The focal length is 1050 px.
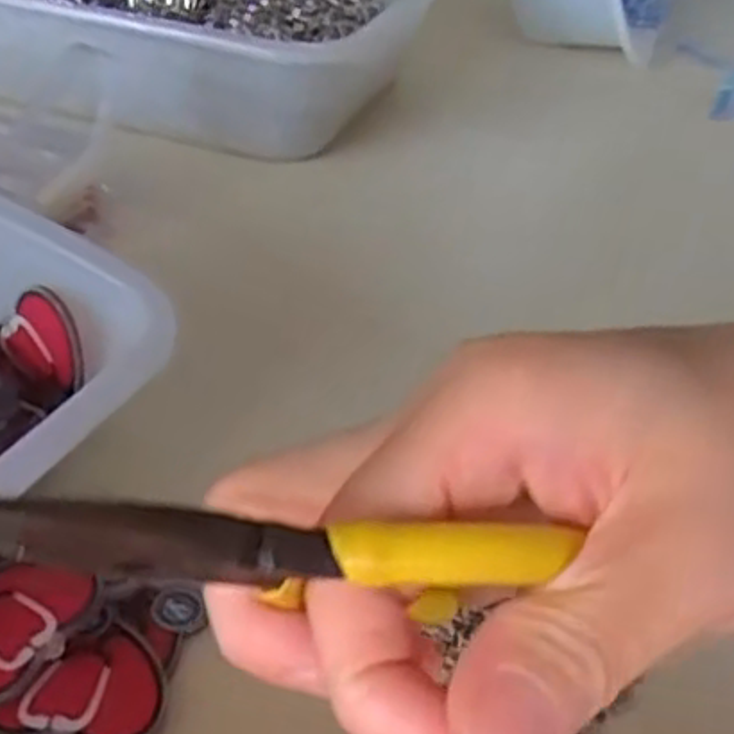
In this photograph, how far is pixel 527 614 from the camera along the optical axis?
15.4 centimetres

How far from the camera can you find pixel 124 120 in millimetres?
604

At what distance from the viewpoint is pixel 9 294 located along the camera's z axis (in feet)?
1.261

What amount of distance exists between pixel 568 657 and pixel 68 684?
0.634ft

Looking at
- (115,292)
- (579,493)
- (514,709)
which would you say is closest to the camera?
(514,709)

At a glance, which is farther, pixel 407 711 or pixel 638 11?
pixel 638 11

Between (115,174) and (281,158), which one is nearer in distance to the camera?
(115,174)

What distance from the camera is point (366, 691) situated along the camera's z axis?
0.150 meters

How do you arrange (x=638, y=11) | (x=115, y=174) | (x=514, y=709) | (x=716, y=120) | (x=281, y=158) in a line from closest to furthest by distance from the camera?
1. (x=514, y=709)
2. (x=115, y=174)
3. (x=281, y=158)
4. (x=716, y=120)
5. (x=638, y=11)

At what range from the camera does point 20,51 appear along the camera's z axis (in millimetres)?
589

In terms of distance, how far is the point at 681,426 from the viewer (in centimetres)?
16.4

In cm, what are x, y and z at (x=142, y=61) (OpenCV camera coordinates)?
(-11.9, -16.2, 55.2)

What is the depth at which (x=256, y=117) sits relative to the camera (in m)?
0.575

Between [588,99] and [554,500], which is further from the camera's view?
[588,99]

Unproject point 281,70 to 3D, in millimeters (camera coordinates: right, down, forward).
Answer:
(-44, -152, 538)

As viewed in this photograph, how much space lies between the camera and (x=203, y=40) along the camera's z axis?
531 millimetres

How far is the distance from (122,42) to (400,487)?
1.478 feet

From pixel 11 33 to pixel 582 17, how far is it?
1.410ft

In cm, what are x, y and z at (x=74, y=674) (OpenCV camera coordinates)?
(-8.5, 8.9, 30.2)

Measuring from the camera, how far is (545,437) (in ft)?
0.531

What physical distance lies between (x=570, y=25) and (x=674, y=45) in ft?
0.259

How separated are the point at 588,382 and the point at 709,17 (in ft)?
2.371

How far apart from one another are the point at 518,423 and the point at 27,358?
26.8 cm
